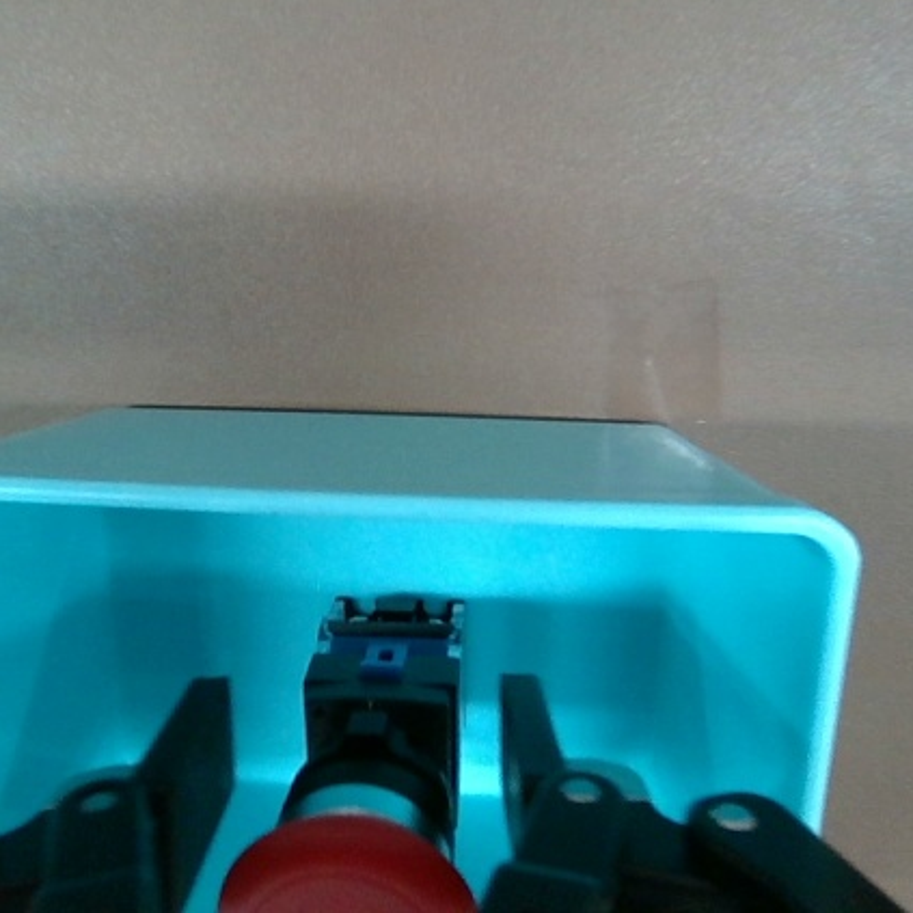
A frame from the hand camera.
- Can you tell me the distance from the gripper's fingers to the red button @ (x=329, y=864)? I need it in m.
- Straight-line range from the fingertips to the red button @ (x=329, y=864): 0.052 m.
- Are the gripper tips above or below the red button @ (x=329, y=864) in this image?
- In the image, the gripper tips are above the red button @ (x=329, y=864).
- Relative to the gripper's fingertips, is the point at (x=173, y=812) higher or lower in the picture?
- The point at (x=173, y=812) is lower in the picture.
